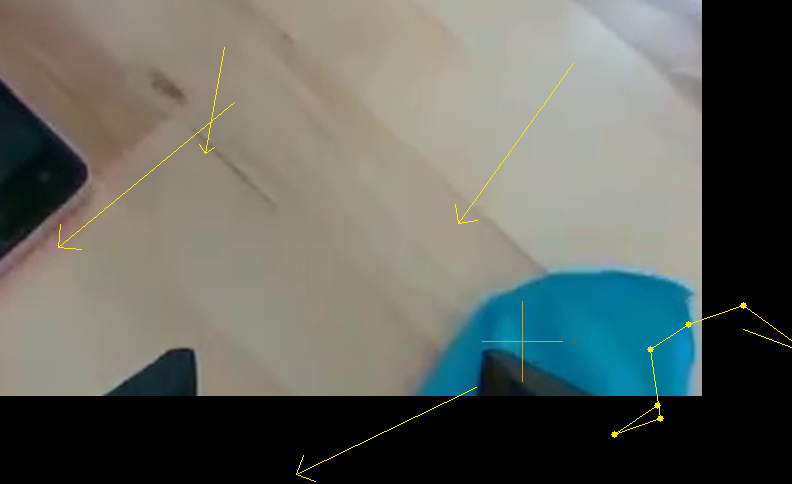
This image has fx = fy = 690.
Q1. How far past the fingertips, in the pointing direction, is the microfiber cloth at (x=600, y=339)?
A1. About 10.2 cm

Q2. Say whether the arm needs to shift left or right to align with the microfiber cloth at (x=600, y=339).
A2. Right

